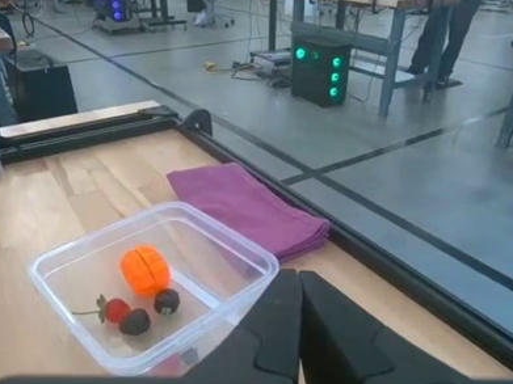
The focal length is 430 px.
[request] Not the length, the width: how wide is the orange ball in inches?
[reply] 1.7 inches
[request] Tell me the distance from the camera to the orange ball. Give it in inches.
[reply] 16.1 inches
